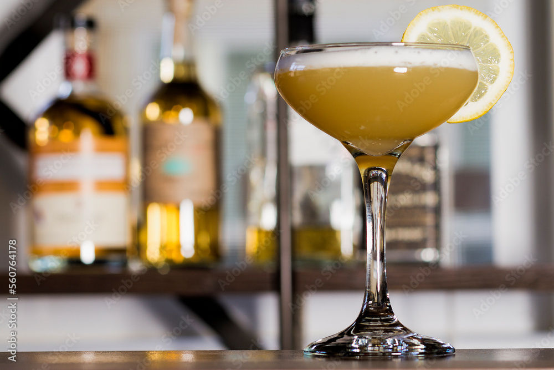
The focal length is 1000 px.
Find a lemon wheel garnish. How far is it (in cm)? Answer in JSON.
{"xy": [480, 45], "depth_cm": 55.9}
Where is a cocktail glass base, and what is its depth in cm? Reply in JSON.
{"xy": [378, 341], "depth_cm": 45.9}
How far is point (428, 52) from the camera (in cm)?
48.3
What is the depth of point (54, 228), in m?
0.816
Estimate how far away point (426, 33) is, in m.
0.554
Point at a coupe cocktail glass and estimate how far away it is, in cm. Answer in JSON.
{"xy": [376, 140], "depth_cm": 51.9}
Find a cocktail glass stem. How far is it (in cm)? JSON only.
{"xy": [375, 297], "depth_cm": 48.3}
